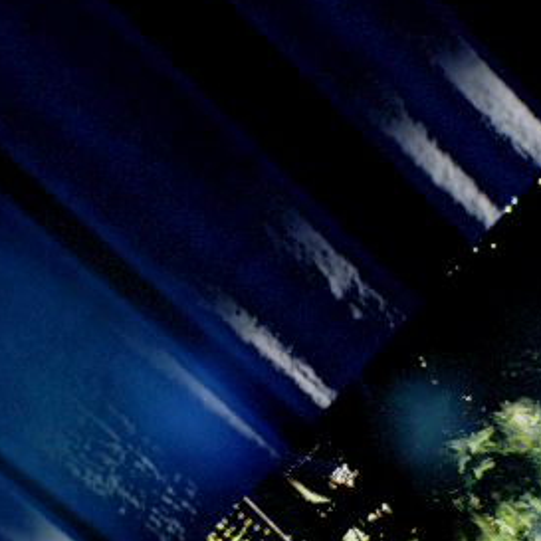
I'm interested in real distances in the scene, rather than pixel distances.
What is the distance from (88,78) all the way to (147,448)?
0.38 m

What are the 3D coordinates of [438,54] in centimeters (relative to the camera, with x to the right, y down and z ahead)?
(18, -22, 72)

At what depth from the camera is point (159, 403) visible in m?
0.68

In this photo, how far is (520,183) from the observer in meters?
0.70

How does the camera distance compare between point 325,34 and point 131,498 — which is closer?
point 131,498

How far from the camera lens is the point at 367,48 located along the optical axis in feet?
2.36

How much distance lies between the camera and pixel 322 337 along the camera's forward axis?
0.69m

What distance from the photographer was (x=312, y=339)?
0.69 m

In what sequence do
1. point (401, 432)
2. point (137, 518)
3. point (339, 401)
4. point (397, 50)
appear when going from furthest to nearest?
1. point (339, 401)
2. point (401, 432)
3. point (397, 50)
4. point (137, 518)

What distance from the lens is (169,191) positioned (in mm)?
706

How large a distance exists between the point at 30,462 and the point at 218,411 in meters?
0.21

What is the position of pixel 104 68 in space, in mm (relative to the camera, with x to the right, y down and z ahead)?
(-163, -190, 721)

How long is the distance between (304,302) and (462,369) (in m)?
20.1

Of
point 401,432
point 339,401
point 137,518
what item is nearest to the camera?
point 137,518

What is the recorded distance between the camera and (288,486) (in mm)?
22464

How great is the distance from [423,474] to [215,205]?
18.1m

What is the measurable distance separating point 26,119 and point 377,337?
0.42 meters

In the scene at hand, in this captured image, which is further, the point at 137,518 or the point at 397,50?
the point at 397,50

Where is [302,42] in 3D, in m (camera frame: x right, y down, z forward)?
(0.04, -0.22, 0.72)

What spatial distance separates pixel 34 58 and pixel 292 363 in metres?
0.40

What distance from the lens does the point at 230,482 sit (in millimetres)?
672

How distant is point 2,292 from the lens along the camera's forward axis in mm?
696

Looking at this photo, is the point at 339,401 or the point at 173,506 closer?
the point at 173,506
